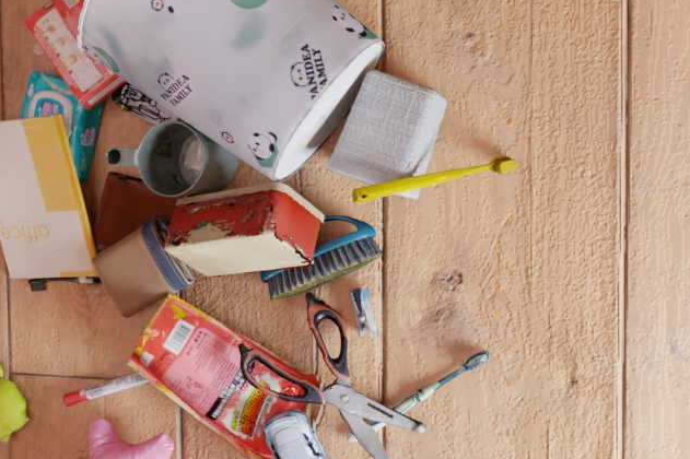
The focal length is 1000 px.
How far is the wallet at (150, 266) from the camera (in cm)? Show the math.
Edge pixels: (118, 310), (192, 270)
True size across the view ≈ 10.0 cm
Apparent size = √((192 - 118)² + (310 - 270)²) = 84 px
Depth = focal length · true size / apparent size = 1000 · 10.0 / 84 = 119.0 cm
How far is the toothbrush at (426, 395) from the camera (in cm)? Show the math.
Edge pixels: (348, 441), (489, 353)
True size across the view ≈ 18.3 cm
Apparent size = √((489 - 348)² + (441 - 353)²) = 166 px
Depth = focal length · true size / apparent size = 1000 · 18.3 / 166 = 110.2 cm
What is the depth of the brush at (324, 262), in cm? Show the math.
Edge pixels: (262, 282), (373, 226)
True size across the view ≈ 13.7 cm
Apparent size = √((373 - 262)² + (282 - 226)²) = 124 px
Depth = focal length · true size / apparent size = 1000 · 13.7 / 124 = 110.5 cm
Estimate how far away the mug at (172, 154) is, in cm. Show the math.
Edge pixels: (105, 154), (238, 164)
True size across the view ≈ 15.3 cm
Apparent size = √((238 - 105)² + (164 - 154)²) = 133 px
Depth = focal length · true size / apparent size = 1000 · 15.3 / 133 = 115.0 cm
